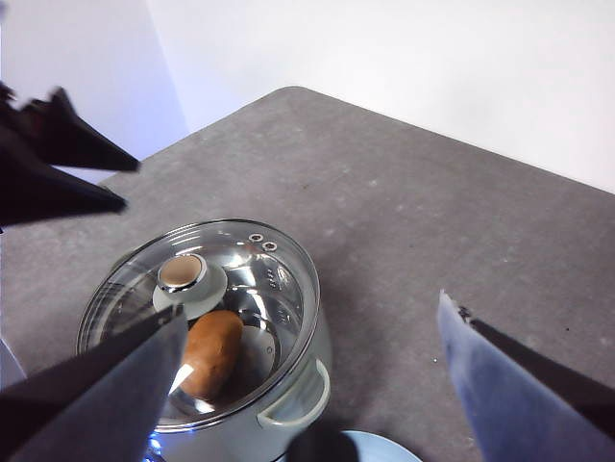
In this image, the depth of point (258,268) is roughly 50.5 centimeters.
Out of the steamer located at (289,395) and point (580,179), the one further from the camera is point (580,179).
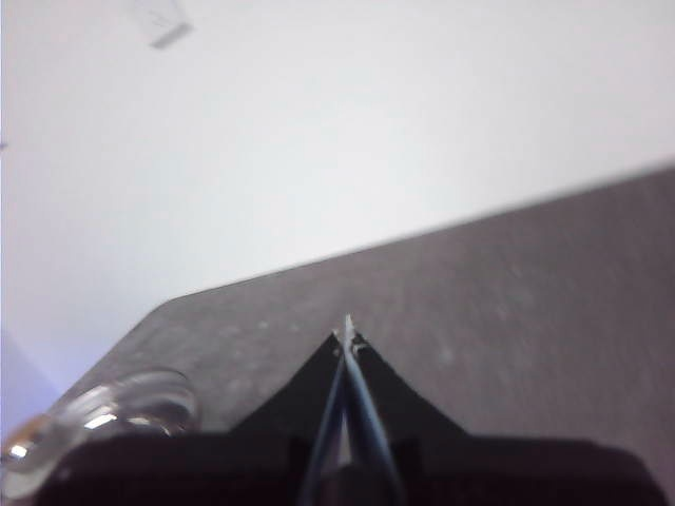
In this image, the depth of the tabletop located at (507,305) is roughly 57.5 centimeters.
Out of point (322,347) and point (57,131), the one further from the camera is point (57,131).
